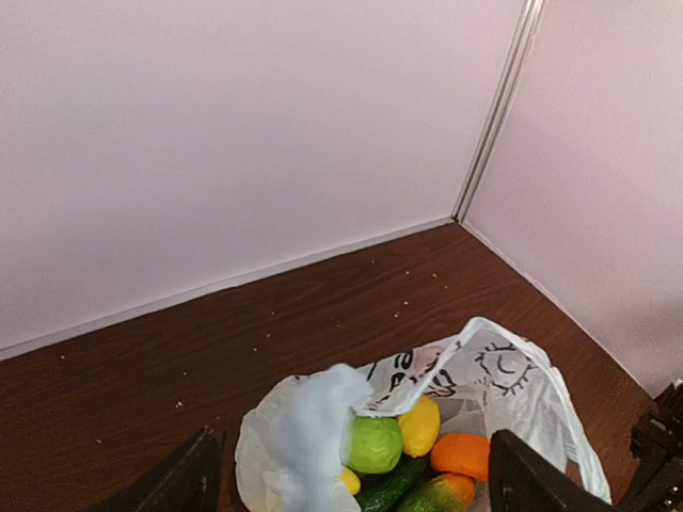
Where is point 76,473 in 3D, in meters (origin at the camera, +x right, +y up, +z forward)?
(-0.338, -0.254, 0.302)

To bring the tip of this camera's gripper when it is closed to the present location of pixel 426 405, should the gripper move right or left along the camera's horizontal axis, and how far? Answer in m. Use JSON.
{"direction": "right", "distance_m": 0.094}

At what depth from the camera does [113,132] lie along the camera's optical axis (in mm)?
358

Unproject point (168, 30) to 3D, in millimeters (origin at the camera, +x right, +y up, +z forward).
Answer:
(-214, 277, 321)

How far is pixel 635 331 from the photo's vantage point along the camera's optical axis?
60.5 centimetres

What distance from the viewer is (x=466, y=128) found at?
0.751 meters

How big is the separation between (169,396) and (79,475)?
169mm

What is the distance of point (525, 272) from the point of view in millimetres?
828

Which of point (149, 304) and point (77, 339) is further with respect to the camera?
point (149, 304)

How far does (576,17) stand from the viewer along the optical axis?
525 mm

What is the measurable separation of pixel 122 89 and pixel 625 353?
1.025 m

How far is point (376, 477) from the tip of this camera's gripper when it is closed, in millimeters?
349

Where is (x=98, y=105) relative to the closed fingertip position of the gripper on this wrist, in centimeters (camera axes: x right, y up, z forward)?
(-30.0, 24.5, 23.2)

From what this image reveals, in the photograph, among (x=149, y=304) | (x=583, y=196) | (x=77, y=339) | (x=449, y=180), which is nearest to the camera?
(x=77, y=339)

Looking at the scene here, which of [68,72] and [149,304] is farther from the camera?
[149,304]

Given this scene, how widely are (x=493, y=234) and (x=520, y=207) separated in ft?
0.367

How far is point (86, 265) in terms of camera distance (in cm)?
43.1

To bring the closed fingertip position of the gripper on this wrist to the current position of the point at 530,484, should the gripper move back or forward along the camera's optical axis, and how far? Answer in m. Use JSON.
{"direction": "back", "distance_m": 0.028}

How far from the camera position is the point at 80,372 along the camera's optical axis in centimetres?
40.5

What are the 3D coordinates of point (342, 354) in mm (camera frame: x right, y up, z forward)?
(-13, -133, 534)

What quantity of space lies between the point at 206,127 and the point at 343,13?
0.837 ft

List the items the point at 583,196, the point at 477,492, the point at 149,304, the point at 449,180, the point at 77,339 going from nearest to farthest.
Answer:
the point at 477,492, the point at 77,339, the point at 149,304, the point at 583,196, the point at 449,180

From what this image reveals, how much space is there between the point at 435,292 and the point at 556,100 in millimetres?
503

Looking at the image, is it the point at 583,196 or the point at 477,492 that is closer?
the point at 477,492

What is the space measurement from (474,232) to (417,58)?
486 millimetres

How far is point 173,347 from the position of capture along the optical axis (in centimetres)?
48.1

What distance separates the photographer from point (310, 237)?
680 mm
